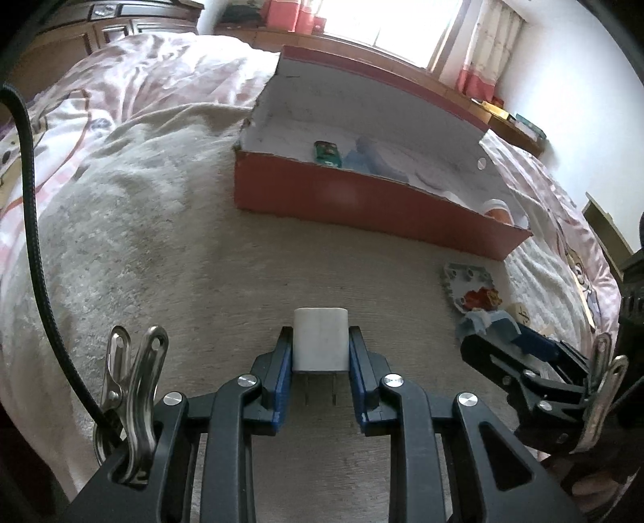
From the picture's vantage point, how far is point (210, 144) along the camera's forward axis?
19.7cm

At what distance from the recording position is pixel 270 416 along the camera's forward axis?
0.218 feet

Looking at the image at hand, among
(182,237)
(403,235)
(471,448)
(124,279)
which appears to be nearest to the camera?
(471,448)

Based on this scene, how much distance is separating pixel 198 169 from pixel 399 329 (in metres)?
0.194

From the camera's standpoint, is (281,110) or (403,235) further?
(281,110)

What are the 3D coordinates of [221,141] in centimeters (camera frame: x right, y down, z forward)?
(-9.8, -12.5, 20.3)

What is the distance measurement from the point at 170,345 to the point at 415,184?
10.11 inches

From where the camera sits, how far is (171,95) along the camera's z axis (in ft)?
0.802

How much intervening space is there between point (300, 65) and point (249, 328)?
0.254 m

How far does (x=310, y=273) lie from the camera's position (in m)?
0.152

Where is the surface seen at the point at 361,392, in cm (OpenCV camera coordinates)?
(1.3, 4.1, 7.5)

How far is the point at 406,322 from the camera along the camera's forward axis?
0.152m

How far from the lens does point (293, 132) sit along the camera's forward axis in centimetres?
23.2

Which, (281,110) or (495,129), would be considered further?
(495,129)

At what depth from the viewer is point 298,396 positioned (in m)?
0.113

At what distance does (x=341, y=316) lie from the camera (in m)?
0.109

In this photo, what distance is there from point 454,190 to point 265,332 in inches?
10.58

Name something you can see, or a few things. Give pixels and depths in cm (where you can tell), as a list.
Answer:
- red cardboard box [362,201]: 15.6 cm
- pink patterned bedsheet [133,77]
- green tin [326,154]: 20.3 cm
- white plug charger [319,340]: 10.5 cm
